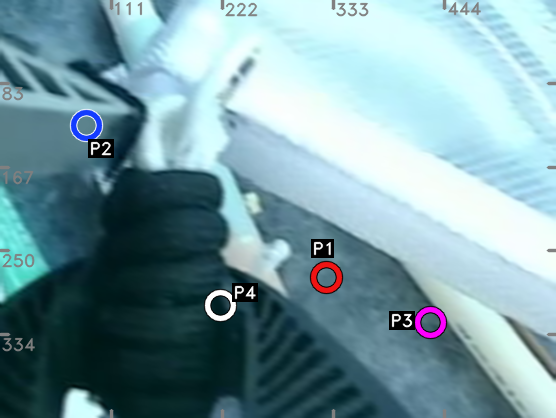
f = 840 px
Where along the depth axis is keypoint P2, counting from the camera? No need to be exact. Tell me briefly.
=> 11 cm or so.
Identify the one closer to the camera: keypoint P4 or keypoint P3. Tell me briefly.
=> Keypoint P4 is closer.
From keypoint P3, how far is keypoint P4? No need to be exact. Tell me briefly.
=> The distance is about 9 cm.
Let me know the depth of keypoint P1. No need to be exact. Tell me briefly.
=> That's 19 cm.
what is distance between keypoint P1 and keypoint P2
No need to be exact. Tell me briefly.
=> Roughly 10 cm.
